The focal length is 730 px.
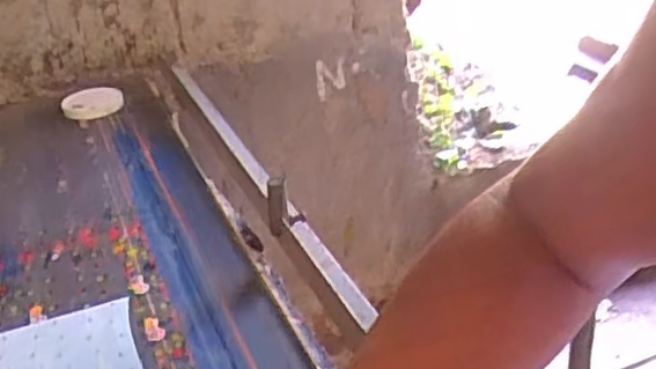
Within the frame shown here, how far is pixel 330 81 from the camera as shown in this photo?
1.687 meters

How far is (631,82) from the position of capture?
0.377m

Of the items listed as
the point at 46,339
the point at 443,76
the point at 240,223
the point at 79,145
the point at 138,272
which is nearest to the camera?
the point at 46,339

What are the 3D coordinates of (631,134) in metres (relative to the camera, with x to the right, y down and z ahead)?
(0.160, -0.026, 0.391)

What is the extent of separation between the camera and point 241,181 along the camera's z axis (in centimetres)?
95.3

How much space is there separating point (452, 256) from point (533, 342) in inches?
2.67

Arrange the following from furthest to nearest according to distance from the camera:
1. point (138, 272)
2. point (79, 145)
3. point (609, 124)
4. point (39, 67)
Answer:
point (39, 67), point (79, 145), point (138, 272), point (609, 124)

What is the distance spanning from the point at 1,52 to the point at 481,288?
139.7 cm

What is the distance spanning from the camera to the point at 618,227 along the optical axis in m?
0.411

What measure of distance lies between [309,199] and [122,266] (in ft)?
3.492

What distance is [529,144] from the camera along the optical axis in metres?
2.033

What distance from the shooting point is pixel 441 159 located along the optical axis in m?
1.886

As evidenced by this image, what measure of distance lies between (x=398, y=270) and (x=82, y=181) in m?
1.226

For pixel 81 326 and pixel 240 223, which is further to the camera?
pixel 240 223

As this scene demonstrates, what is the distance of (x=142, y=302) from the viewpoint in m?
0.712

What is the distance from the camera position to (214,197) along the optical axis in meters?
0.942

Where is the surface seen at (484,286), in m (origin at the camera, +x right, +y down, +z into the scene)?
(0.088, 0.057, 0.419)

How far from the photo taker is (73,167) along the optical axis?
969mm

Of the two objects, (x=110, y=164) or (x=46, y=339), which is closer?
(x=46, y=339)

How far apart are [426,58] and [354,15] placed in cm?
48.1

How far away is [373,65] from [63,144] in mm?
867

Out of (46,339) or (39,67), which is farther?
(39,67)

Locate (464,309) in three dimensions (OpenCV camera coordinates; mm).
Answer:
(77, 71, 419)
